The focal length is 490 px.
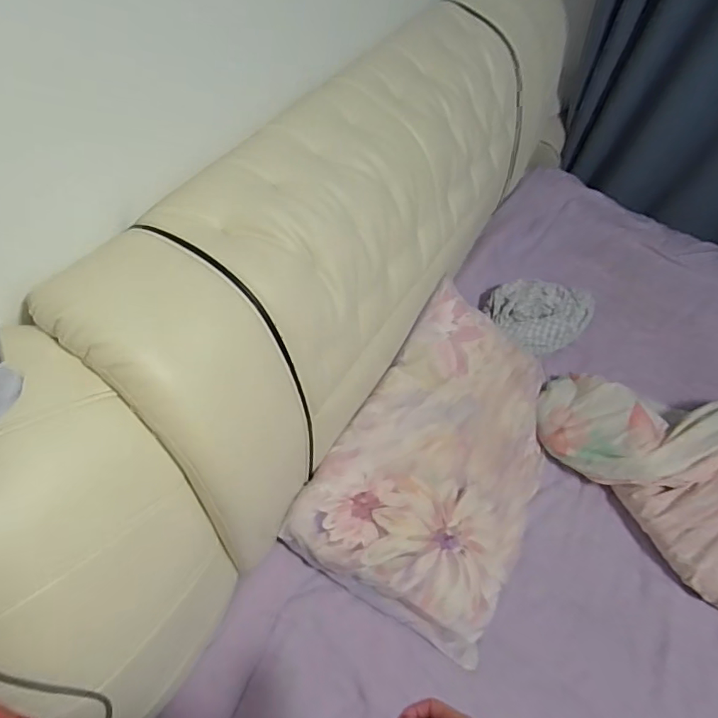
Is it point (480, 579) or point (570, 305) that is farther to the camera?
point (570, 305)

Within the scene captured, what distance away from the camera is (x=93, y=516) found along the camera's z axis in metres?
0.576

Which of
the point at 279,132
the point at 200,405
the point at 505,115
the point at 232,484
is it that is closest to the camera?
the point at 200,405

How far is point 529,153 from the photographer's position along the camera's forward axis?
1506 mm

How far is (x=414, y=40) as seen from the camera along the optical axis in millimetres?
1024

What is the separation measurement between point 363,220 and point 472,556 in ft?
2.136

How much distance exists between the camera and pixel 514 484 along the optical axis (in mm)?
1069

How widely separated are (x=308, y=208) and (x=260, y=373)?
267 millimetres

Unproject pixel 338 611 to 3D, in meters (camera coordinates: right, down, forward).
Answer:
(-0.042, 0.445, 0.896)

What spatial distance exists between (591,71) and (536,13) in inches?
20.69

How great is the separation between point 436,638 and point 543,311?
2.631 feet

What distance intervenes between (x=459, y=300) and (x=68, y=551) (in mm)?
886

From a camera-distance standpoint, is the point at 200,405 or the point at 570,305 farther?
the point at 570,305

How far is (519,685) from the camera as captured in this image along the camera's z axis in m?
0.905

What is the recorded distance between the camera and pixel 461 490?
991 mm

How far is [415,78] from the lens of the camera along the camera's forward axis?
37.68 inches

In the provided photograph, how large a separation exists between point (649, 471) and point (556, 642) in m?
0.379

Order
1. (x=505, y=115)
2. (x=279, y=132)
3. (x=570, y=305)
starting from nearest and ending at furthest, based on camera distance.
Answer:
(x=279, y=132) → (x=505, y=115) → (x=570, y=305)

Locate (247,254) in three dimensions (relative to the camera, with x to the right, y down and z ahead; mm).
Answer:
(-163, -153, 681)

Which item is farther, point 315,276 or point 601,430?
point 601,430

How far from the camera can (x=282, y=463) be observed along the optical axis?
2.526 feet

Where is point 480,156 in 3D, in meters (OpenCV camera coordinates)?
(0.260, -0.446, 1.076)

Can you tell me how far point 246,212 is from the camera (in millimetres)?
701
